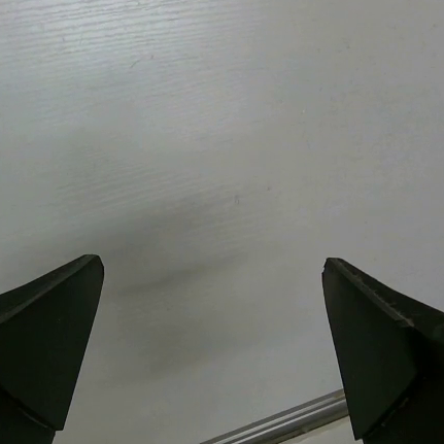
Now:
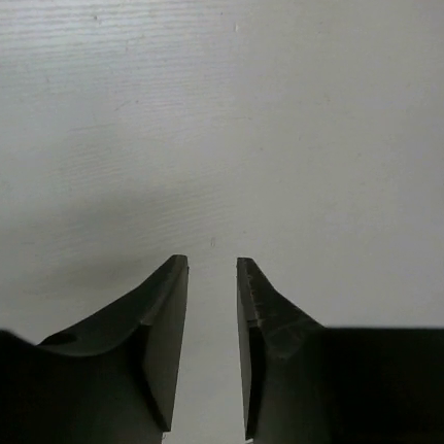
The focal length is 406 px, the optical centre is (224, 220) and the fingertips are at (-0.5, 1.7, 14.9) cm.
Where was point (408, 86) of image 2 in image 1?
[434, 27]
